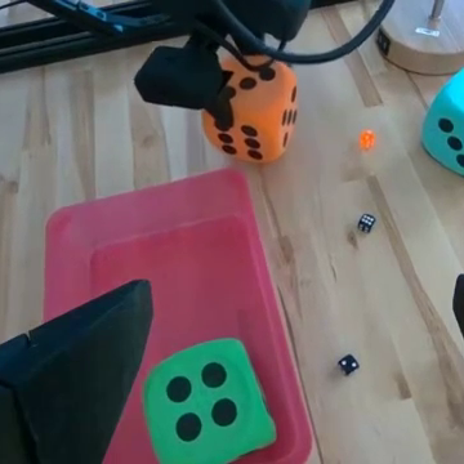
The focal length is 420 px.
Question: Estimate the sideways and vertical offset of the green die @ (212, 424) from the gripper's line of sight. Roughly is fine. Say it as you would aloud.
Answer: left by five centimetres and down by sixteen centimetres

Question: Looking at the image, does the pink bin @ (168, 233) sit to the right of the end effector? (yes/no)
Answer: no

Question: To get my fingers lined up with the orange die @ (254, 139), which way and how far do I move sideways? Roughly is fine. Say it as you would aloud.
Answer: left by three centimetres

